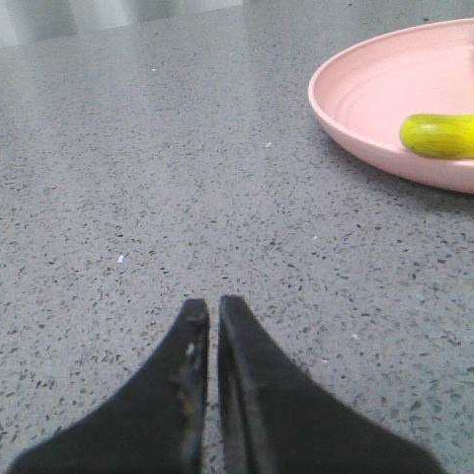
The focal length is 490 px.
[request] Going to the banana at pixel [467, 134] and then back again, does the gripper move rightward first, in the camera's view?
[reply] yes
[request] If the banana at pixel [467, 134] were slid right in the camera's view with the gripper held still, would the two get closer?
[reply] no
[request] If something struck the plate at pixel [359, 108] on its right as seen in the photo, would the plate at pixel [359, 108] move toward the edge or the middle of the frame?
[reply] the middle
